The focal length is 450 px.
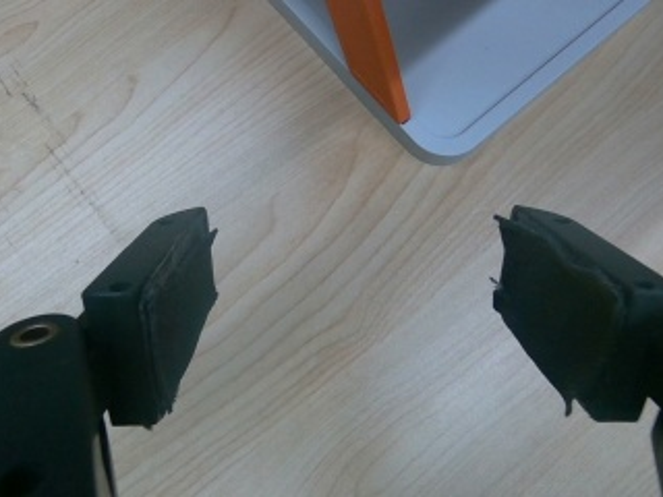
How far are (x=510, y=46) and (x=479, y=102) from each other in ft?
0.125

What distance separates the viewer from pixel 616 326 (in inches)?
2.86

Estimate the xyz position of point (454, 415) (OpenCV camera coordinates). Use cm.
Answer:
(5.6, 7.6, 20.4)

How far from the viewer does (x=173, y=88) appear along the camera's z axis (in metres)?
0.230

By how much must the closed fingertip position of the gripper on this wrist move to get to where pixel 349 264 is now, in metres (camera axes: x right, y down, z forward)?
(0.005, 0.012, 0.107)

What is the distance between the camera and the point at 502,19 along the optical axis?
23.8cm

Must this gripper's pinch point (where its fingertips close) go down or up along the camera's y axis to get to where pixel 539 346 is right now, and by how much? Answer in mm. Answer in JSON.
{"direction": "down", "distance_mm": 25}

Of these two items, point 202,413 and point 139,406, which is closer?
point 139,406

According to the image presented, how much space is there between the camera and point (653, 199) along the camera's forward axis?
0.748 feet

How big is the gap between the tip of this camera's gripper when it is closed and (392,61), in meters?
0.115

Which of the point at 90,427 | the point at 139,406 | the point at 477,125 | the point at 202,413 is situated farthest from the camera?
the point at 477,125

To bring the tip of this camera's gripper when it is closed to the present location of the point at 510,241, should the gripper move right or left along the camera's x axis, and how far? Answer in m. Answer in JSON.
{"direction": "right", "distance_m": 0.037}

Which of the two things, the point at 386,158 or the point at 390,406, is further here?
the point at 386,158

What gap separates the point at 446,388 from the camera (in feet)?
0.675

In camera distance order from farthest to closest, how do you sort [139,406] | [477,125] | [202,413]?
1. [477,125]
2. [202,413]
3. [139,406]

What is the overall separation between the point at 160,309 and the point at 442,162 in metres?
0.178

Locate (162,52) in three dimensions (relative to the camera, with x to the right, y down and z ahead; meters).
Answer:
(-0.088, -0.102, 0.233)

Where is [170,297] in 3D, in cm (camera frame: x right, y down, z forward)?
(-2.9, 0.9, 8.1)

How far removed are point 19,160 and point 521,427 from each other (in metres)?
0.271

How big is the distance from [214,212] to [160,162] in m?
0.038

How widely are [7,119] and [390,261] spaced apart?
20.4 cm

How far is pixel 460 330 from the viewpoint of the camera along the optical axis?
211mm

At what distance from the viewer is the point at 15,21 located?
0.234 meters

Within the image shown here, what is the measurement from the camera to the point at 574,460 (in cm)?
20.2

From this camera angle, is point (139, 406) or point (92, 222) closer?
point (139, 406)

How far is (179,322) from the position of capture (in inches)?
3.33
